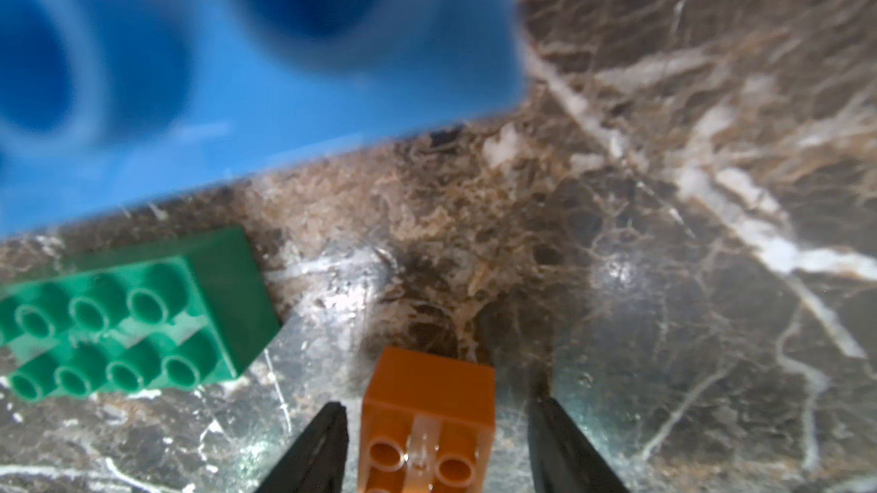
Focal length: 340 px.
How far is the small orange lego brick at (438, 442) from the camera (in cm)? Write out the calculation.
Real size: about 3.1 cm
Endpoints: (361, 427), (490, 453)
Size in pixels = sqrt((490 - 361)^2 + (453 - 427)^2) = 132 px
Depth = focal length * real size / size in pixels = 340 * 3.1 / 132 = 8.0 cm
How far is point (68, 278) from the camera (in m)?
0.081
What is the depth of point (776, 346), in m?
0.083
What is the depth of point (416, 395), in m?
0.082
